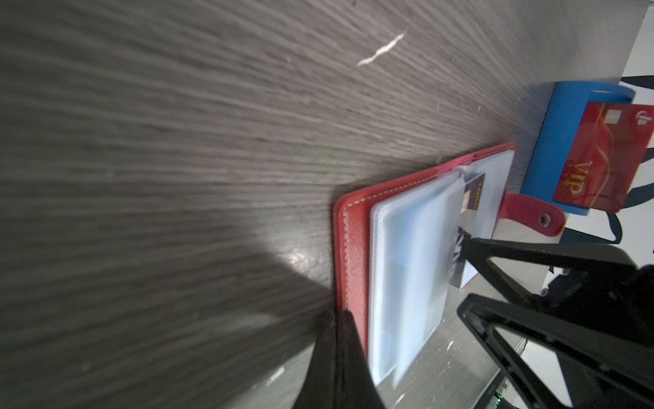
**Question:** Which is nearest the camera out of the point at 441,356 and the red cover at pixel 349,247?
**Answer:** the red cover at pixel 349,247

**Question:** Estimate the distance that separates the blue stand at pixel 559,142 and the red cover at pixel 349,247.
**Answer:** 23.5 cm

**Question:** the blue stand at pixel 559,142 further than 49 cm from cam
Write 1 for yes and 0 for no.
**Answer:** 0

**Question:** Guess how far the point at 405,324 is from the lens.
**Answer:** 11.2 cm

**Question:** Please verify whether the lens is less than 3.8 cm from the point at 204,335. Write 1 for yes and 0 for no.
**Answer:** 0

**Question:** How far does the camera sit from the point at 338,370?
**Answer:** 6.7 cm

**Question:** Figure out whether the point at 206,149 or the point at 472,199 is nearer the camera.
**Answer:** the point at 206,149

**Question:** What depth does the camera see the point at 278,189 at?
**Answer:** 6.5 cm

